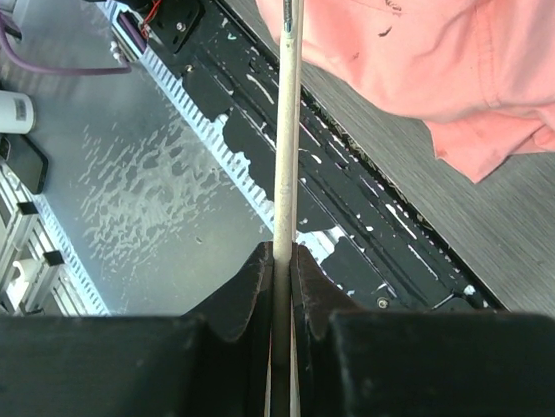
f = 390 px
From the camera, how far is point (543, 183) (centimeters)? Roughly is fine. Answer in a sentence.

Measured from the camera, point (543, 183) is 30 cm away.

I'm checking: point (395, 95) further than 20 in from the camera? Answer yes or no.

No

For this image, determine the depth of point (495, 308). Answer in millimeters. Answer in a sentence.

The depth of point (495, 308) is 324 mm.

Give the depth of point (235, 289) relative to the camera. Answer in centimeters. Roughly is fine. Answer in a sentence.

The distance between the lens and point (235, 289) is 10 cm.

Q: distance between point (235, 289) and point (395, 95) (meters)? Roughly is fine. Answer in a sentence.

The straight-line distance between point (235, 289) and point (395, 95) is 0.24 m.

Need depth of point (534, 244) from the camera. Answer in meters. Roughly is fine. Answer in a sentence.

Point (534, 244) lies at roughly 0.30 m from the camera.

